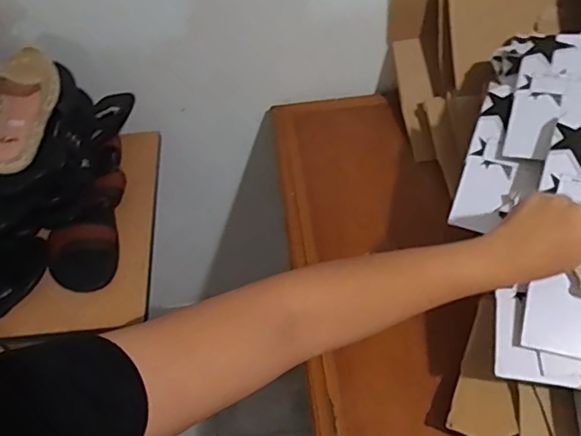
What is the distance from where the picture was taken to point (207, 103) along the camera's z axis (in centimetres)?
102.0

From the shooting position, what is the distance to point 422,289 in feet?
1.40

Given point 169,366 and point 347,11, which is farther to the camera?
point 347,11

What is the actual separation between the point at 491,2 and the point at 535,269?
0.55 metres

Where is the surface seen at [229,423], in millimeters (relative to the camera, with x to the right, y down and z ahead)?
(-160, 543, 1367)

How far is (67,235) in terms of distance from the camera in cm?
78.6

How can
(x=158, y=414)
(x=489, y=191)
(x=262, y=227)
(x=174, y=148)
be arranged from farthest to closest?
(x=262, y=227)
(x=174, y=148)
(x=489, y=191)
(x=158, y=414)

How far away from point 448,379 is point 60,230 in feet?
1.95

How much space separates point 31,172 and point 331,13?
569 millimetres

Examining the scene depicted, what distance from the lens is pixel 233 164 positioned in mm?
1150

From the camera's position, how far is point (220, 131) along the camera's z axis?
1080 mm

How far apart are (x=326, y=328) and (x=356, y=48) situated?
0.72m

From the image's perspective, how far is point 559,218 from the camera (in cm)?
45.1

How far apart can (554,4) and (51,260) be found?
33.91 inches

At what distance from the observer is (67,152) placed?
2.538ft

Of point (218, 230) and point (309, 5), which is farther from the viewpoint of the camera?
point (218, 230)

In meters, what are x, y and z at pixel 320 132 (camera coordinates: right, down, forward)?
(0.052, -0.150, 0.935)

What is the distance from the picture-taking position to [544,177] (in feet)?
1.86

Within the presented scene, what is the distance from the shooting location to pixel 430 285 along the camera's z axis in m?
0.43

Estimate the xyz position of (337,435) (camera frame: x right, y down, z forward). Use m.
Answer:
(0.056, 0.258, 0.617)

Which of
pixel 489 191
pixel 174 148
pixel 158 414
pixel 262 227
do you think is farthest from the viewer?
pixel 262 227

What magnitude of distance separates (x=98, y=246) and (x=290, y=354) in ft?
1.69
